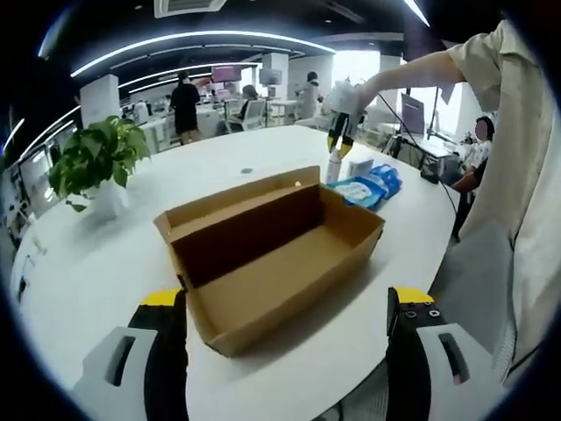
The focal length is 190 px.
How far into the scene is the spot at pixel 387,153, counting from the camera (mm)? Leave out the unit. 2078
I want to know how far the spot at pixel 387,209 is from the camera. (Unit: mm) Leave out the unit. 449
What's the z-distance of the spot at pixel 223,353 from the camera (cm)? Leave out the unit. 15.6
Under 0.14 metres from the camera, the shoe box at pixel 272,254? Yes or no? no
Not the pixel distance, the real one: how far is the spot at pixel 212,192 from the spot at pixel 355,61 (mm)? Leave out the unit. 5702
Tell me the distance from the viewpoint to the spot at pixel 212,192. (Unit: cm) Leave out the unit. 49.1
